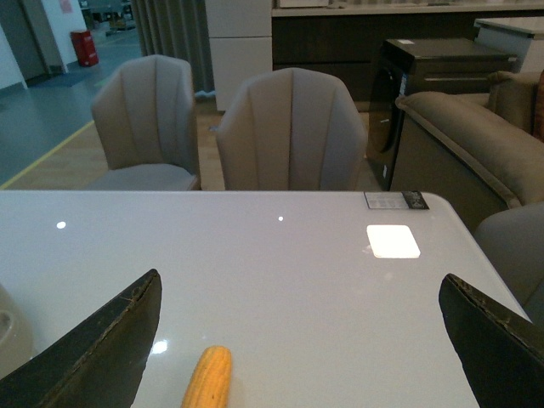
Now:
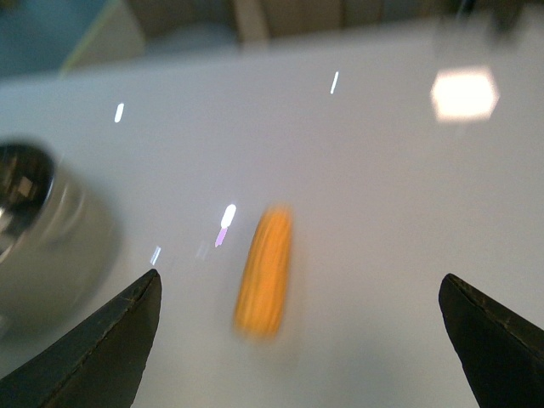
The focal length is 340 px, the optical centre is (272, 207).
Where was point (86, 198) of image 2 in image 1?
[10, 322]
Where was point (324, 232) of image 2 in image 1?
[260, 372]
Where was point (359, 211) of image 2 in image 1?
[295, 351]
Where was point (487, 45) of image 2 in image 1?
[400, 210]
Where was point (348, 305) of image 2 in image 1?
out of view
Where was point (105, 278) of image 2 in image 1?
out of view
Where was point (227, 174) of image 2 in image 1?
[168, 305]
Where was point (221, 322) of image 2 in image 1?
out of view
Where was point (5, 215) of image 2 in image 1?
out of view
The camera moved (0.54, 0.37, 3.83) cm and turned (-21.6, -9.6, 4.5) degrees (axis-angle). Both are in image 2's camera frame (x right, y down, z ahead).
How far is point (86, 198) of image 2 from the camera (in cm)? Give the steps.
Same point in image 1: (10, 322)
Lens distortion: small
Corrected for the turn = (10, 322) rotated by (21.6, 9.6, -4.5) degrees = (106, 200)
Parallax in x = 106 − 86 = 20 px
Pixels from centre = 106 − 272 = -166 px
Depth = (focal length × move right − pixels from centre × move ahead) / parallax = (340 × 0.54 − (-166) × 3.83) / 20 = (183.6 − (-635.78)) / 20 = 819.38 / 20 = 41.0 cm
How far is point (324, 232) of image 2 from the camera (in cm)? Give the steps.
Same point in image 1: (260, 372)
Lens distortion: small
Corrected for the turn = (260, 372) rotated by (21.6, 9.6, -4.5) degrees = (323, 231)
Parallax in x = 323 − 324 = -1 px, too small to triangulate
Depth by eye ≈ 43.8 cm
